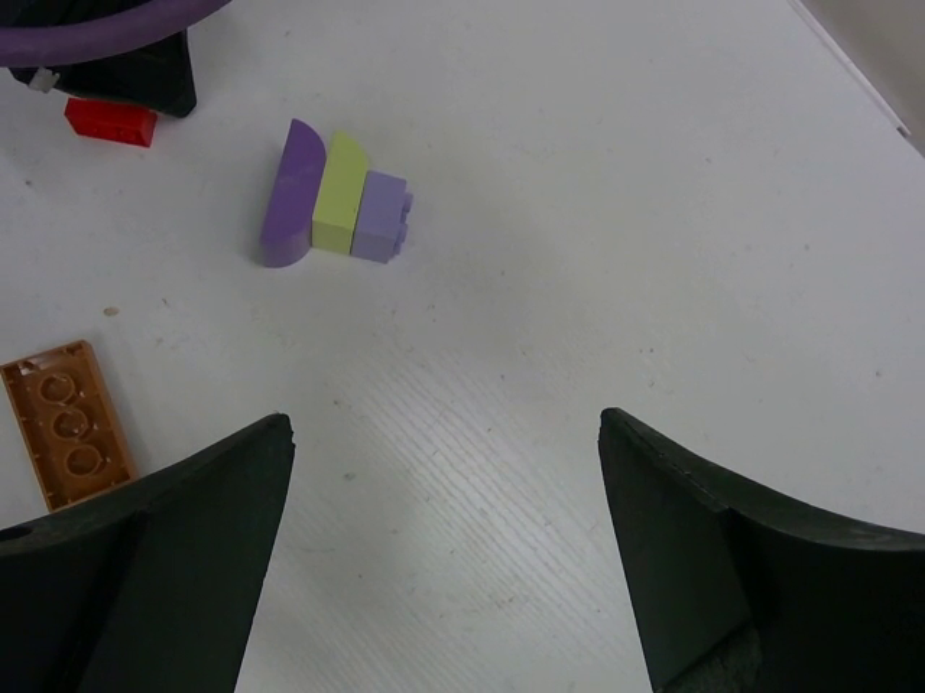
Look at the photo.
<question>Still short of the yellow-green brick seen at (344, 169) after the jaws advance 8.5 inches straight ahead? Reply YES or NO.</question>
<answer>NO</answer>
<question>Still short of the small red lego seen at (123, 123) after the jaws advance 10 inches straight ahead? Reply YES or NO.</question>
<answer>NO</answer>
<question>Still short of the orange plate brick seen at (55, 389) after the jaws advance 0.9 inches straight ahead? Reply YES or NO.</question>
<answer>YES</answer>
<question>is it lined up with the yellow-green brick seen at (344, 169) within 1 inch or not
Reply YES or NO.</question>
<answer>NO</answer>
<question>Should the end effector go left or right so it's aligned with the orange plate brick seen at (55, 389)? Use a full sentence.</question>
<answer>The lateral correction needed for the orange plate brick seen at (55, 389) is to the left.</answer>
